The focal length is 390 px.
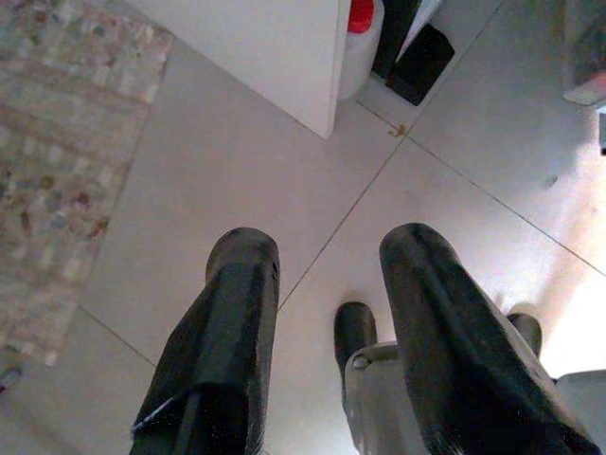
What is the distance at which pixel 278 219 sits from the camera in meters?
0.64

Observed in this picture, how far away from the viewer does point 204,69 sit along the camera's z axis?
66.1 centimetres

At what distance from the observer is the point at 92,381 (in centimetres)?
64.5

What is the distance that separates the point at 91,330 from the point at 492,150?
2.387 feet

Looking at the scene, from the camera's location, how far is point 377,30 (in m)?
0.43

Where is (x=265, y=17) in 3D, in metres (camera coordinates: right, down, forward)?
(-0.038, -0.194, 0.357)

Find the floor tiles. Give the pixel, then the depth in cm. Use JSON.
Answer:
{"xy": [218, 180], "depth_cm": 64.7}

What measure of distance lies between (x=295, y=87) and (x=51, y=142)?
463 millimetres

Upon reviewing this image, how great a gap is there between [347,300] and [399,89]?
344 mm

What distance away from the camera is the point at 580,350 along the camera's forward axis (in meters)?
0.61

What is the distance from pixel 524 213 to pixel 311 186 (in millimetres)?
343

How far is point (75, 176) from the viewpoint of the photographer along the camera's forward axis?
2.171 feet

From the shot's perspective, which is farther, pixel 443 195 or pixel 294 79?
pixel 443 195

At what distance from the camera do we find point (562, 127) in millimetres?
622

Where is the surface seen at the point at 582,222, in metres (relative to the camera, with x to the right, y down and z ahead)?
(0.442, -0.008, 0.616)

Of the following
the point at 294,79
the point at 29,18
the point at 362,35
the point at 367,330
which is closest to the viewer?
the point at 362,35

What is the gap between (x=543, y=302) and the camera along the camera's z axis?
61.2 centimetres

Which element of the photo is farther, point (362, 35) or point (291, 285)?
point (291, 285)
